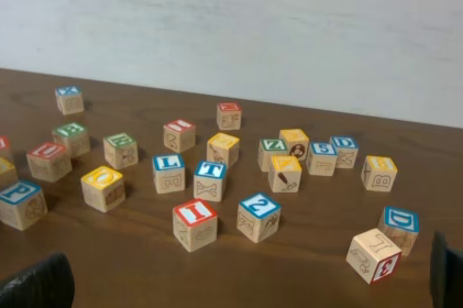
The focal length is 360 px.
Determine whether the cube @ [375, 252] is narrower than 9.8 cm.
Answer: Yes
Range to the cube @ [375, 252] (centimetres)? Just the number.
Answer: 29.7
